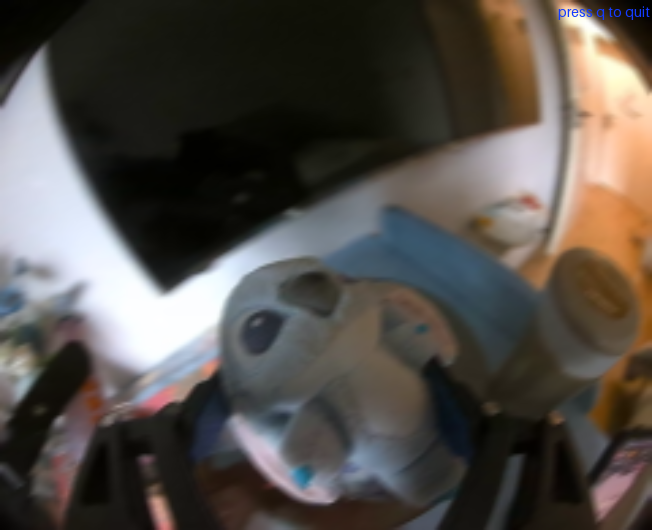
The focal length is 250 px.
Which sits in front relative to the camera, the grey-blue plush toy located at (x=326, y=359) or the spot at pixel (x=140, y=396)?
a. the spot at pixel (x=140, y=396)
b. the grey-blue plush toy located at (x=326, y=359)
b
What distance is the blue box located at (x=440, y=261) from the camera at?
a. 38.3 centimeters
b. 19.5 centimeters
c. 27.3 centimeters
a
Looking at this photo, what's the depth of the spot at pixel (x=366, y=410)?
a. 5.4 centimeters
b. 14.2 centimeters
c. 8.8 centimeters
c
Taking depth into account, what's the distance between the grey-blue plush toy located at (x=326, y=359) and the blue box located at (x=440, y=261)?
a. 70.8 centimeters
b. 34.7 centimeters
b
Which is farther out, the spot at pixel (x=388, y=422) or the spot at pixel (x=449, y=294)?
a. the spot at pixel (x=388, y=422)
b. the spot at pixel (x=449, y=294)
b
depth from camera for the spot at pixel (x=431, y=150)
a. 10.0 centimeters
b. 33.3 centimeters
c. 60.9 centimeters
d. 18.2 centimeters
b
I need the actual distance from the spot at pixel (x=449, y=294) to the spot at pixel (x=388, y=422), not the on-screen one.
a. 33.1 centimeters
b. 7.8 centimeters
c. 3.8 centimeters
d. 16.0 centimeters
a
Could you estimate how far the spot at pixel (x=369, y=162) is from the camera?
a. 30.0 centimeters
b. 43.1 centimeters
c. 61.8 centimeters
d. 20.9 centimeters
a
